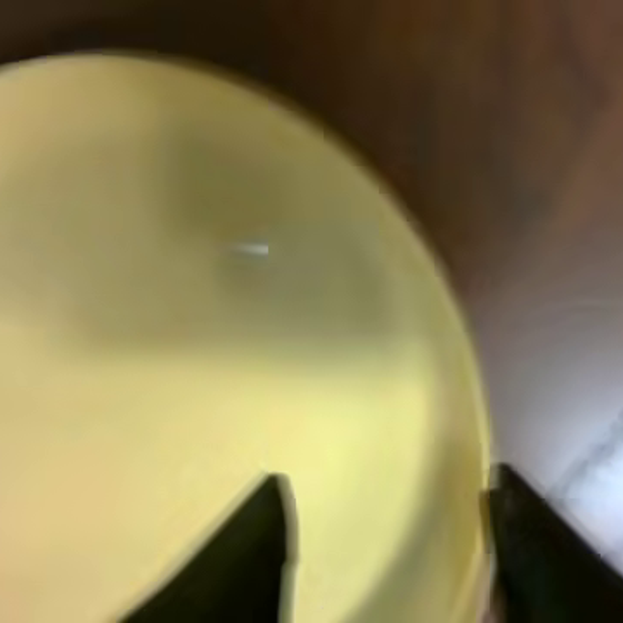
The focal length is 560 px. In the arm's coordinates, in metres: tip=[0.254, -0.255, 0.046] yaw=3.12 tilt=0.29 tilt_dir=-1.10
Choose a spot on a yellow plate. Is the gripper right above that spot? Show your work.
Yellow plate: pixel (122, 346)
Going straight down, the gripper lands at: (403, 404)
Gap right in the image ≈ -0.074 m
Gap up in the image ≈ 0.014 m
Image right, in the arm's axes = (cos(yaw), sin(yaw)) = (cos(3.12), sin(3.12)) = (-1.000, 0.022)
Image up, in the arm's axes = (-sin(yaw), cos(yaw)) = (-0.022, -1.000)
Move = gap right × image right + gap up × image up = -0.074 × (-1.000, 0.022) + 0.014 × (-0.022, -1.000) = (0.074, -0.016) m
New position = tip + move = (0.254, -0.255) + (0.074, -0.016) = (0.328, -0.271) m
Distance to move = √(0.074² + (-0.016)²) = 0.076 m
Lined up (within 0.02 m)? 0.076 ≥ 0.02, so no
